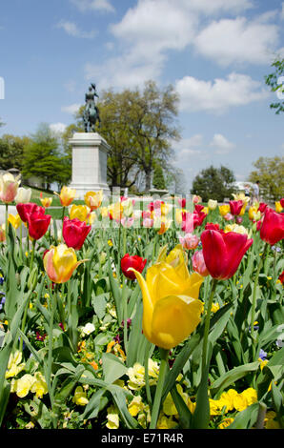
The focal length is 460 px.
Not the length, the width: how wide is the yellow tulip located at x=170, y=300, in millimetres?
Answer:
I'd estimate 50 millimetres.
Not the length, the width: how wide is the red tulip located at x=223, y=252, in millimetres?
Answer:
I'd estimate 48 millimetres.
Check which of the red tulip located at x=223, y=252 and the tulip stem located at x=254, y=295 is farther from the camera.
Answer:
The tulip stem is deeper.
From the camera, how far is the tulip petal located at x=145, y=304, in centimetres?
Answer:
Approximately 39.7 centimetres.
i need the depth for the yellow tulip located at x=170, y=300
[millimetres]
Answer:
Close to 382 millimetres.
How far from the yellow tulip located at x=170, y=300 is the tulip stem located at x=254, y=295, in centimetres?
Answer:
Estimated: 32.3 centimetres.
